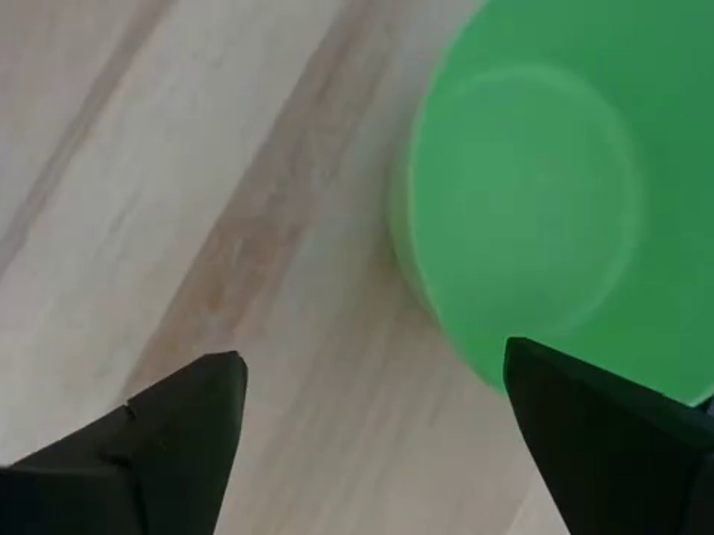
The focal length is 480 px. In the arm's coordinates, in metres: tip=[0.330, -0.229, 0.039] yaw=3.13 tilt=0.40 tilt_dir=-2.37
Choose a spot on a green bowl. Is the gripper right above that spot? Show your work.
Green bowl: at (595, 210)
Going straight down, the gripper lands at: (320, 324)
Error right in the picture ≈ 0.097 m
Error up in the picture ≈ 0.037 m
Picture right, in the arm's axes = (cos(yaw), sin(yaw)) = (cos(3.13), sin(3.13)) = (-1.000, 0.012)
Picture up, in the arm's axes = (-sin(yaw), cos(yaw)) = (-0.012, -1.000)
Move = error right * picture right + error up * picture up = 0.097 * (-1.000, 0.012) + 0.037 * (-0.012, -1.000) = (-0.097, -0.036) m
Goal = tip + move = (0.330, -0.229) + (-0.097, -0.036) = (0.233, -0.265) m
Length of the move = sqrt((-0.097)^2 + (-0.036)^2) = 0.103 m
Lined up (within 0.02 m)? 0.103 >= 0.02, so no
